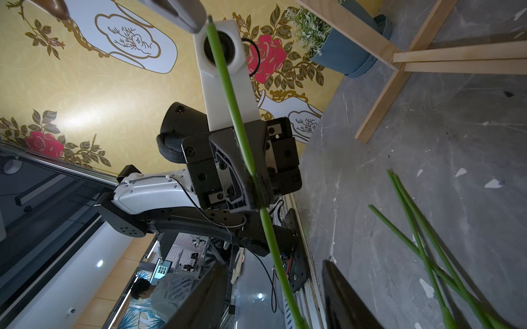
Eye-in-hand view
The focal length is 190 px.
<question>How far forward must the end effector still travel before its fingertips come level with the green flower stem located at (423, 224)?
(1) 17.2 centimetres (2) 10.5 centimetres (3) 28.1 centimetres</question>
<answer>(2) 10.5 centimetres</answer>
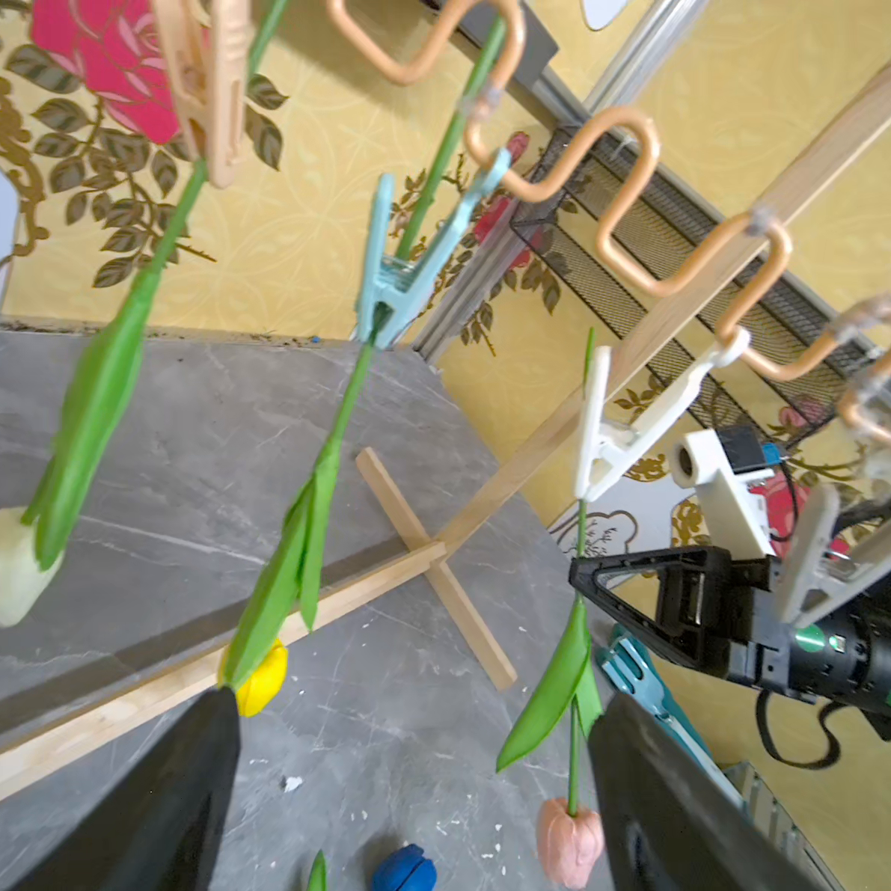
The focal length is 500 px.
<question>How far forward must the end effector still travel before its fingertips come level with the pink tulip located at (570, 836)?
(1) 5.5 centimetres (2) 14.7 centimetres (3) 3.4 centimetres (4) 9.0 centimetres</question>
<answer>(4) 9.0 centimetres</answer>
